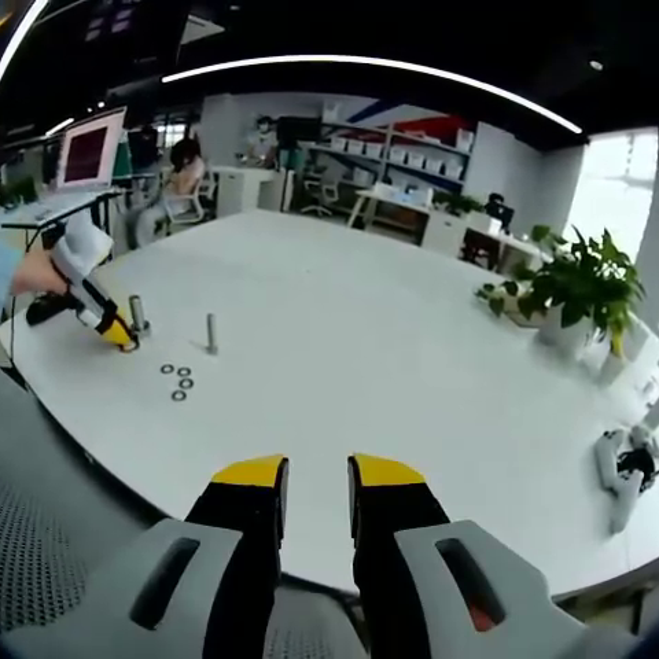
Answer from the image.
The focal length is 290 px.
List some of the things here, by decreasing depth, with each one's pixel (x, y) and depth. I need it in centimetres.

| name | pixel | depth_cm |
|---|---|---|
| white office chair | [327, 194] | 461.5 |
| white storage bin | [433, 165] | 406.5 |
| white storage bin | [464, 142] | 362.6 |
| green potted plant | [455, 203] | 280.5 |
| metal cylinder | [135, 302] | 37.5 |

